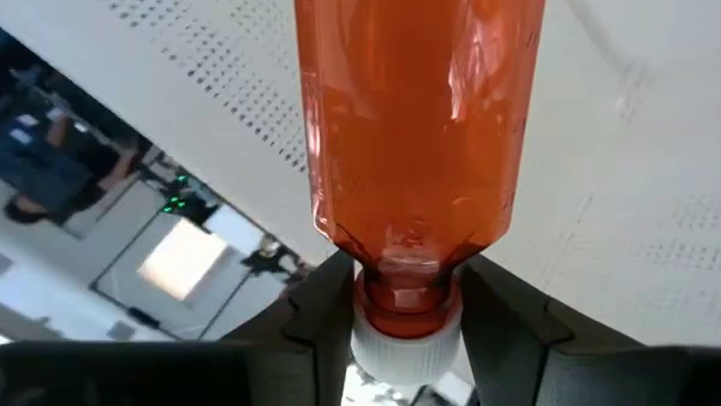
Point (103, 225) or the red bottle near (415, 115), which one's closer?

The red bottle near (415, 115)

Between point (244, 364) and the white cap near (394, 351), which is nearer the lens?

Point (244, 364)

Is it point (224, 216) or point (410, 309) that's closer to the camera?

Point (410, 309)

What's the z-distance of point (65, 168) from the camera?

2.80 m

